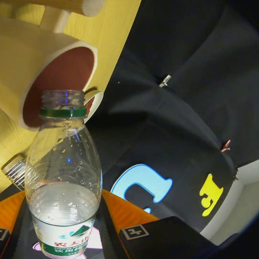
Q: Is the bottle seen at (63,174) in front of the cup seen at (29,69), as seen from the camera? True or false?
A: false
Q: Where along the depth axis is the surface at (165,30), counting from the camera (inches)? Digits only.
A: 26.3
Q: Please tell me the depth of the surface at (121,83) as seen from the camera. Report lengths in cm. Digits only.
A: 91.4
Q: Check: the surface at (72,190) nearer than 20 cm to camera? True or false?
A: true
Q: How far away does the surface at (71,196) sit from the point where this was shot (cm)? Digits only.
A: 8.8
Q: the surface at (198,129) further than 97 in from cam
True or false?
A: false
